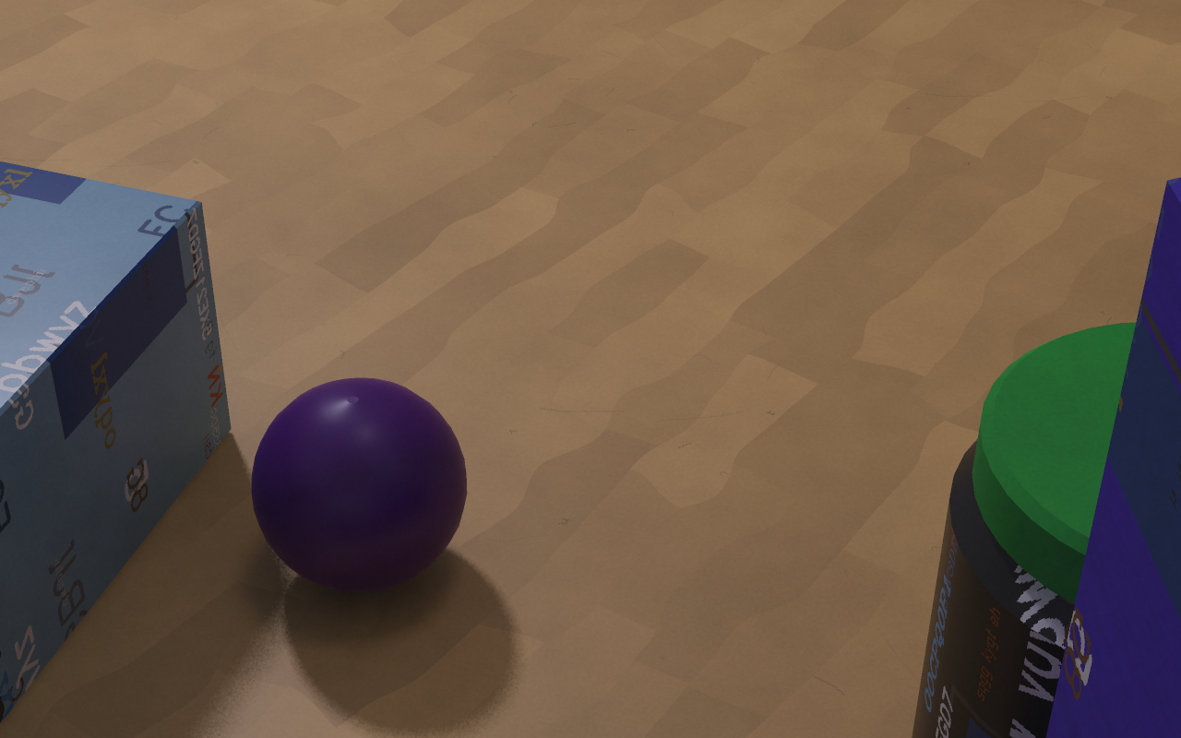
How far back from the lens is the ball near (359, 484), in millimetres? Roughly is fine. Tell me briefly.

Estimated at 422 millimeters.

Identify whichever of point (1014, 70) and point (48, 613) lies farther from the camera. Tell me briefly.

Looks like point (1014, 70).

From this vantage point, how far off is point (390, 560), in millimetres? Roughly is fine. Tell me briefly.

Maybe 430 millimeters.

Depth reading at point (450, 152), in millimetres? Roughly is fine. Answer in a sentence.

It's roughly 611 millimeters from the lens.

